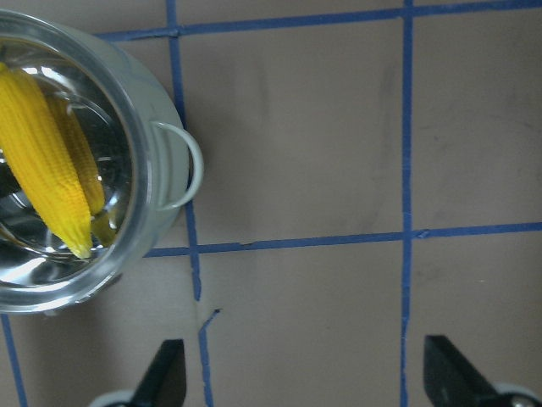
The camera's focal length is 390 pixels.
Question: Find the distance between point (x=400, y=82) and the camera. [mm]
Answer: About 409 mm

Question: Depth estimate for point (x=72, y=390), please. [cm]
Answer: About 49.3 cm

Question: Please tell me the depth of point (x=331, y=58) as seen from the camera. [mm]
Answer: About 404 mm

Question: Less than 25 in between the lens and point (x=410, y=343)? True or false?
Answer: True

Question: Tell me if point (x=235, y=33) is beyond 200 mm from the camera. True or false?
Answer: True

